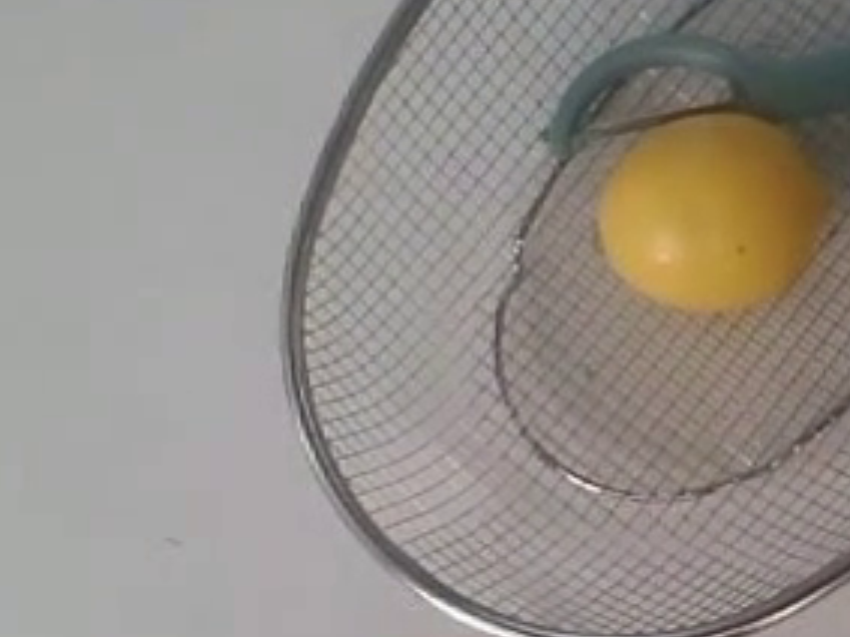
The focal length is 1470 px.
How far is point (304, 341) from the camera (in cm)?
41.3
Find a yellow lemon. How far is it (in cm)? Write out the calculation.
Location: (716, 205)
Endpoints: (611, 177), (816, 246)
Apparent size = sqrt((816 - 611)**2 + (246 - 177)**2) = 216 px
Physical size ~ 6.1 cm
Distance from the camera = focal length * physical size / apparent size = 1470 * 6.1 / 216 = 41.5 cm
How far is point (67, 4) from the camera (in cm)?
53.0
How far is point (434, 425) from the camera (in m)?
0.454
